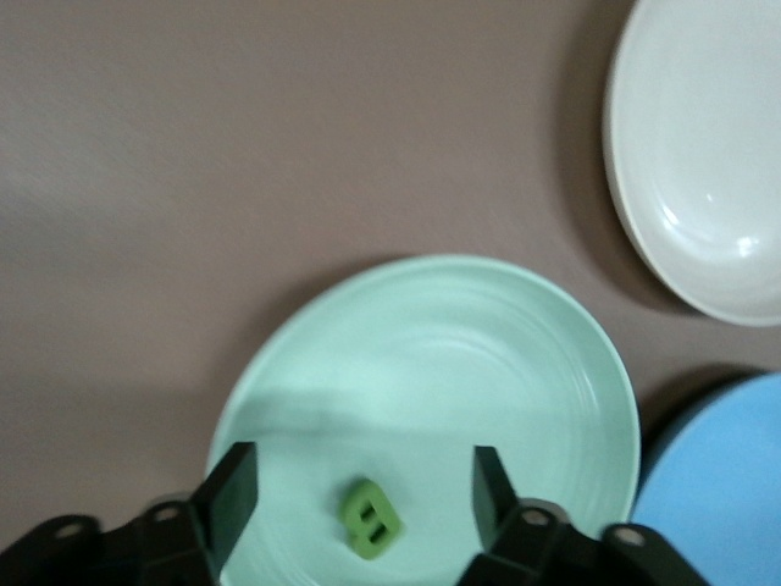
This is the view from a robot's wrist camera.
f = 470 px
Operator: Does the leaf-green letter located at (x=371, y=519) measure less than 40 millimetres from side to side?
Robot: Yes
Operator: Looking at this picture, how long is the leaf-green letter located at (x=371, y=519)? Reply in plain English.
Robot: Estimated 32 millimetres.
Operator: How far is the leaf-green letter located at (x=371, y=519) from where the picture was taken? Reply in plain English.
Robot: Maybe 212 millimetres.
